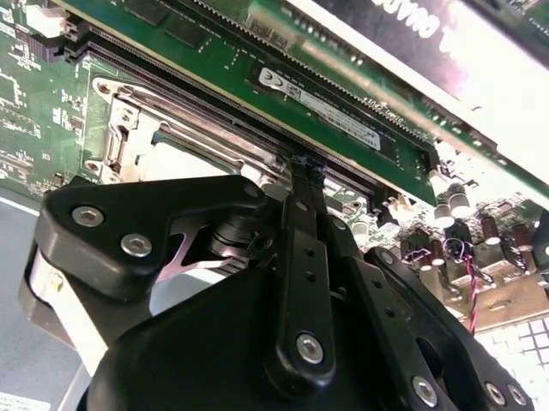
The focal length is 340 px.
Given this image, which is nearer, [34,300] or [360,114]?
[34,300]

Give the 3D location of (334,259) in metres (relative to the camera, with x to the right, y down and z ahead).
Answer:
(0.019, 0.017, 0.105)

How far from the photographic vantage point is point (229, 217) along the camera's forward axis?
0.107 metres

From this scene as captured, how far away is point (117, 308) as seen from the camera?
70 mm

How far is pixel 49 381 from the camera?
0.177 metres

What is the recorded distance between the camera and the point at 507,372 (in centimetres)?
8.3

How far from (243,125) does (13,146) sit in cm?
13.4

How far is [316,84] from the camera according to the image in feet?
0.395

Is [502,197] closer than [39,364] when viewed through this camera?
Yes

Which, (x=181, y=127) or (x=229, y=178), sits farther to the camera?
(x=181, y=127)

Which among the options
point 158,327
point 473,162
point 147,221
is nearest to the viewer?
point 158,327

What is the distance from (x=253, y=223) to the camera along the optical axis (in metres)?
0.110

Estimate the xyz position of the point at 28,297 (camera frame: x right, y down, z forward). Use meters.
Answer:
(-0.059, 0.023, 0.081)

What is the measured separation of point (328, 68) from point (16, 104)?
0.476 ft

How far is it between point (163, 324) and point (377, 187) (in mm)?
117

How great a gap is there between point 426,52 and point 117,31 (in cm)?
7.8

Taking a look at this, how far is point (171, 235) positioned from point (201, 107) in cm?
6.2

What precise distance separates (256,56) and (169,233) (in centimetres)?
6.6

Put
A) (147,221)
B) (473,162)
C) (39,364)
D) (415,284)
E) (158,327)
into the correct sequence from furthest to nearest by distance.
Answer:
1. (39,364)
2. (473,162)
3. (415,284)
4. (147,221)
5. (158,327)

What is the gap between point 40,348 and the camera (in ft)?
0.599

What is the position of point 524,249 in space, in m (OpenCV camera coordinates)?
(0.117, 0.021, 0.156)

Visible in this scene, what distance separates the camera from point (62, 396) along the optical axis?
17.6 cm

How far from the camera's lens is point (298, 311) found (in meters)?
0.069
